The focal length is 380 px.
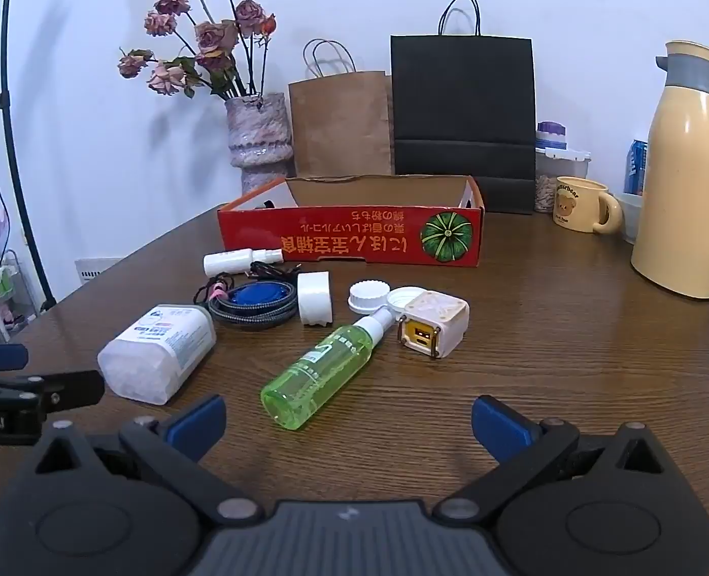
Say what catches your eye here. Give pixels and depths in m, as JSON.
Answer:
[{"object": "green spray bottle", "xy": [327, 371], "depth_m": 0.232}, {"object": "red cardboard box", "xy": [349, 242], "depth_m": 0.444}, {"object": "cube charger", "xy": [433, 331], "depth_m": 0.267}]

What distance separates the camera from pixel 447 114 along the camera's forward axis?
60.0cm

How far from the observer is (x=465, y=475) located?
180 mm

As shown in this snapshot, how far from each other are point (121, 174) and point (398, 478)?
1.142 m

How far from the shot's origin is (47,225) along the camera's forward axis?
1.122m

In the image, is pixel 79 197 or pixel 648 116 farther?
pixel 79 197

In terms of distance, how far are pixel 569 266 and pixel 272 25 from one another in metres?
0.571

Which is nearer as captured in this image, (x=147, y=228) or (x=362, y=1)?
(x=362, y=1)

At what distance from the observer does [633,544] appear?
0.036m

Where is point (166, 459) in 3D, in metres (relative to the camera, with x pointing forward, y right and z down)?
(0.066, -0.039, 0.035)

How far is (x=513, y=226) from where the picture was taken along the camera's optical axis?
57.0 cm

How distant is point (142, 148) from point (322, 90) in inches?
22.25

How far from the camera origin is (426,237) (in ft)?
1.376

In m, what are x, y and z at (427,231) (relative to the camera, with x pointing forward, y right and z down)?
(0.416, 0.082, -0.064)

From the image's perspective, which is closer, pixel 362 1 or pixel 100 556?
pixel 100 556

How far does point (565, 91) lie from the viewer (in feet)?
1.998

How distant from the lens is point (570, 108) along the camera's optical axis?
62.1 centimetres

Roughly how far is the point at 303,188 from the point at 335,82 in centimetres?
23.4
